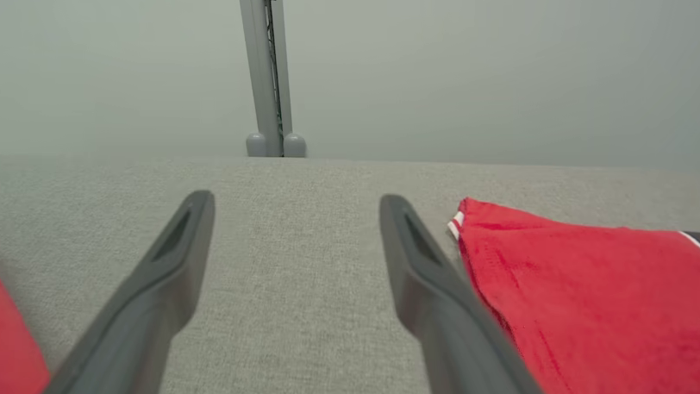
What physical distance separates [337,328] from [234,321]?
0.062m

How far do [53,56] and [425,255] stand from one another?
0.853 meters

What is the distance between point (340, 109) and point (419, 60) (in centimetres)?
14.7

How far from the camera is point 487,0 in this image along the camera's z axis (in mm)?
591

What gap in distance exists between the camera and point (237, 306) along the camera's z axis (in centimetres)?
26.2

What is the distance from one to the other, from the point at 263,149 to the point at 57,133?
17.12 inches

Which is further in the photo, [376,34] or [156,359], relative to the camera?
[376,34]

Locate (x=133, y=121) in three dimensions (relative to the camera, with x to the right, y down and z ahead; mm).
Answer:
(-412, -143, 756)

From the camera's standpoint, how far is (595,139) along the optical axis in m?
0.697

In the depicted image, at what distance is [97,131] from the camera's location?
77.5 centimetres

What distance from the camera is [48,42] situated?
0.674 metres

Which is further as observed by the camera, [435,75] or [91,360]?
[435,75]

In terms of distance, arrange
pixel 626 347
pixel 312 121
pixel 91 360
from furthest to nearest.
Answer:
1. pixel 312 121
2. pixel 626 347
3. pixel 91 360

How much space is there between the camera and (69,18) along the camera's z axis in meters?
0.647

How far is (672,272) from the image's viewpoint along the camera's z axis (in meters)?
0.253

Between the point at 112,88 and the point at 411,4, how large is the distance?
53.6 centimetres

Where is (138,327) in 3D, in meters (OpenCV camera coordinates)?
(-0.035, 0.022, 0.067)

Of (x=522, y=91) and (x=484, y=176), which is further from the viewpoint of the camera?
(x=522, y=91)

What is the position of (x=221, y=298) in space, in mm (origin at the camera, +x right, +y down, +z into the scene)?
(-83, 65, 266)

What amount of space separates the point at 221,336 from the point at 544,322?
0.172 m

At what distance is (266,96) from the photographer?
70.6 cm

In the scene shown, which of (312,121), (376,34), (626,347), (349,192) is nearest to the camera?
(626,347)

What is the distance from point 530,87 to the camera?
65.8 centimetres
